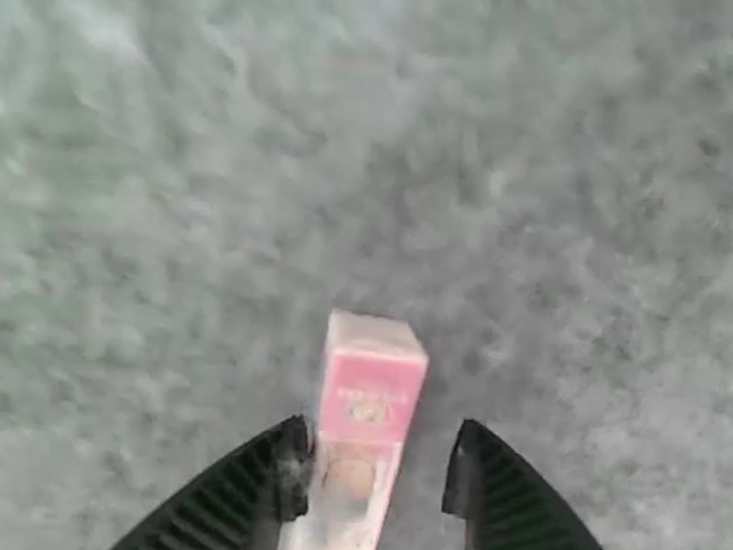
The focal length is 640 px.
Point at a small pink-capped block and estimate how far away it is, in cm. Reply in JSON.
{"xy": [372, 374], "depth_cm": 10.2}
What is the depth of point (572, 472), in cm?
13.3
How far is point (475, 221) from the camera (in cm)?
11.2
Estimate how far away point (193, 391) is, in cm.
12.7
